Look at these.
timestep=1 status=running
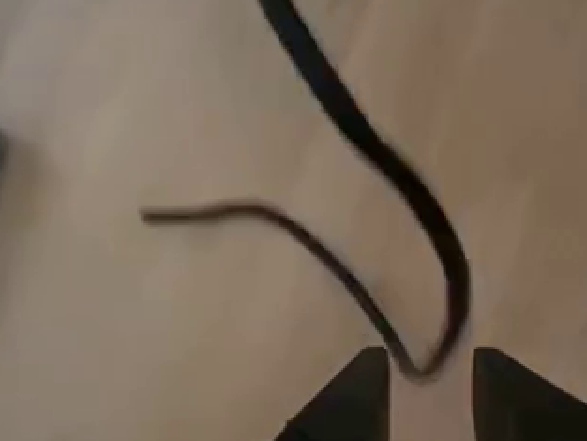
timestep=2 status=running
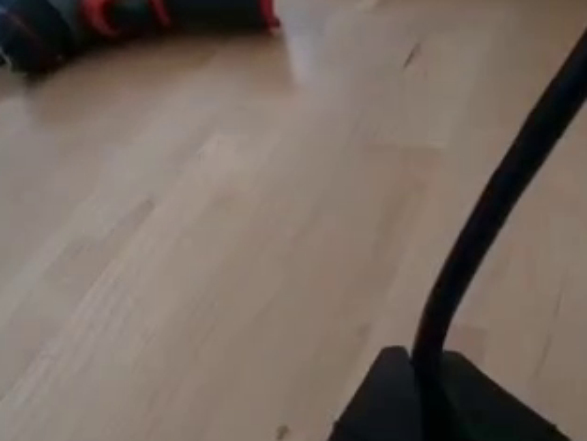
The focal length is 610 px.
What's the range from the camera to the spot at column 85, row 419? about 22.9 centimeters
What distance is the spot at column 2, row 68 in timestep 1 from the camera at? about 32.2 centimeters
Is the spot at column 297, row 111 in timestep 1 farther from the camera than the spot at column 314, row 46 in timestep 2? no
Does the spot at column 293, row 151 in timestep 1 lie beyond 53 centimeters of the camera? no
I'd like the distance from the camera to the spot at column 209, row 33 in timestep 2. about 44.7 centimeters
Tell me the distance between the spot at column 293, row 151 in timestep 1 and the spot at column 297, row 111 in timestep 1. about 1.8 centimeters
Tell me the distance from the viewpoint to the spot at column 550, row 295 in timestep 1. about 18.8 centimeters
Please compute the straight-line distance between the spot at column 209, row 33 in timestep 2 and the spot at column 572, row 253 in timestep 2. about 31.0 centimeters
